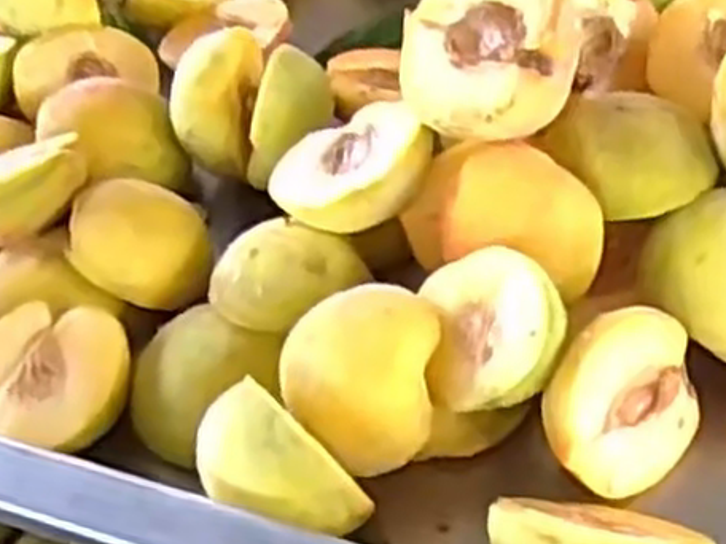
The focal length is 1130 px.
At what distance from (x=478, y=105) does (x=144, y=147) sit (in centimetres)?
16.6

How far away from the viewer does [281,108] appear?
47.0 centimetres

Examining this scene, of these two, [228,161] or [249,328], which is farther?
[228,161]

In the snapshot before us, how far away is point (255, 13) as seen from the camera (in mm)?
563

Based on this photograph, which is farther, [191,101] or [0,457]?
[191,101]

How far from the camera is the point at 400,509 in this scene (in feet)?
1.282

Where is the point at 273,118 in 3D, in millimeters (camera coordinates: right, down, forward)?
(-35, -62, 470)

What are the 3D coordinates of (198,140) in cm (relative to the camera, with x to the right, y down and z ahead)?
(-6.6, -5.3, 48.2)

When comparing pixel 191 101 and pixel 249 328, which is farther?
pixel 191 101

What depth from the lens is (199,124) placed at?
0.478 meters

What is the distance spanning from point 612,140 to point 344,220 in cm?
10.0

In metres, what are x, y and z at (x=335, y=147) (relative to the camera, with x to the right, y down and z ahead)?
(-0.009, -0.047, 0.436)

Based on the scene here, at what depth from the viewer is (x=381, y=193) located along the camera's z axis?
0.406 m

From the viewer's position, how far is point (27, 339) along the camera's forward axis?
16.81 inches

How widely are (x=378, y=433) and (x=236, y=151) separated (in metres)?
0.171

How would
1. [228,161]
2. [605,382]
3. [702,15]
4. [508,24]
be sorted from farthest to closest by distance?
[228,161] > [702,15] > [508,24] > [605,382]

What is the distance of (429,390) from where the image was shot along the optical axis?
366 mm

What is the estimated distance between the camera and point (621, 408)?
1.168ft

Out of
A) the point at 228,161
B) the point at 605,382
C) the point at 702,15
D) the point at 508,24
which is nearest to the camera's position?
the point at 605,382

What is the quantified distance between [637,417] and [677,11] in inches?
7.03

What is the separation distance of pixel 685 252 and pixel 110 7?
33.8cm

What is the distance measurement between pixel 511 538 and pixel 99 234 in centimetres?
20.3

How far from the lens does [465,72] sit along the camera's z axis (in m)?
0.400
